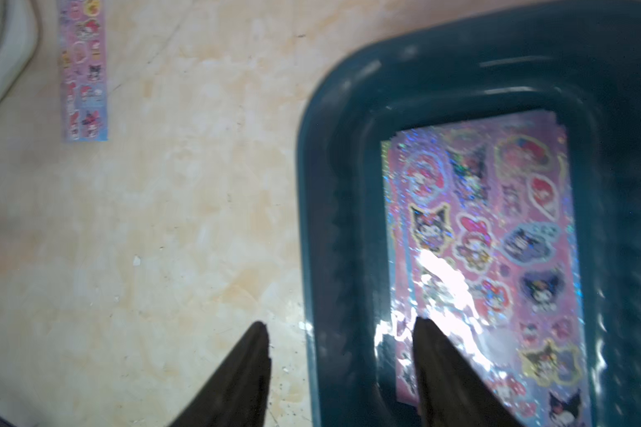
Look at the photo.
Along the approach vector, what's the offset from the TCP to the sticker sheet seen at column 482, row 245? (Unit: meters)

0.066 meters.

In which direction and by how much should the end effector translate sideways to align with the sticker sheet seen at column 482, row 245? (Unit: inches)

For the sticker sheet seen at column 482, row 245: 3.2 inches to the right.

